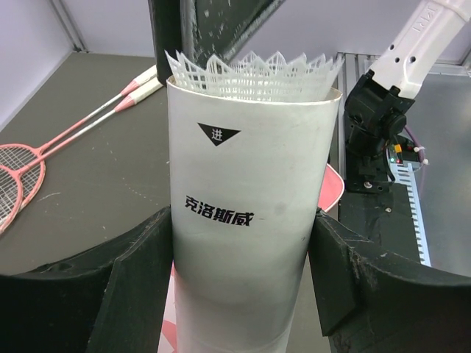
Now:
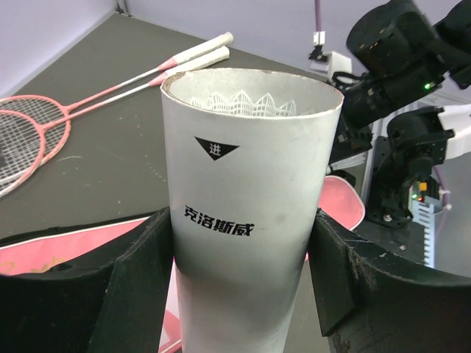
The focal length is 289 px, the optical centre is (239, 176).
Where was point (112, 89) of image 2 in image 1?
[81, 122]
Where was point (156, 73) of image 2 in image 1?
[120, 98]
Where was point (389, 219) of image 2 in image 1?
[370, 185]
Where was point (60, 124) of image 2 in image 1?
[35, 166]
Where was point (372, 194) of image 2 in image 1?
[348, 166]
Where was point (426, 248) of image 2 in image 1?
[412, 205]
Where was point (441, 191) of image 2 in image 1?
[416, 149]
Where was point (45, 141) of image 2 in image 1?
[23, 185]
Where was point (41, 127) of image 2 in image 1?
[16, 173]
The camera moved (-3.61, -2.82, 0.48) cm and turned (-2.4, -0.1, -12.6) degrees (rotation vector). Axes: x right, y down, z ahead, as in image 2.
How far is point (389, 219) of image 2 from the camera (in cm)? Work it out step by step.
Same point in image 1: (370, 185)
Lens distortion: small
Corrected for the turn = (370, 185) rotated by (2.4, 0.1, 12.6) degrees = (366, 201)
Shift in x = 366 - 389 = -23 px
Pixels from centre = 366 - 239 = 127 px
Depth = (focal length * move right - pixels from centre * move ahead) / shift = (289 * (-3.61) - 127 * 0.48) / (-23) = (-1043.29 - 60.96) / (-23) = -1104.25 / (-23) = 48.0 cm
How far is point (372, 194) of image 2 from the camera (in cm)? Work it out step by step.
Same point in image 1: (348, 166)
Lens distortion: small
Corrected for the turn = (348, 166) rotated by (2.4, 0.1, 12.6) degrees = (350, 178)
Shift in x = 350 - 372 = -22 px
Pixels from centre = 350 - 239 = 111 px
Depth = (focal length * move right - pixels from centre * move ahead) / shift = (289 * (-3.61) - 111 * 0.48) / (-22) = (-1043.29 - 53.28) / (-22) = -1096.57 / (-22) = 49.8 cm
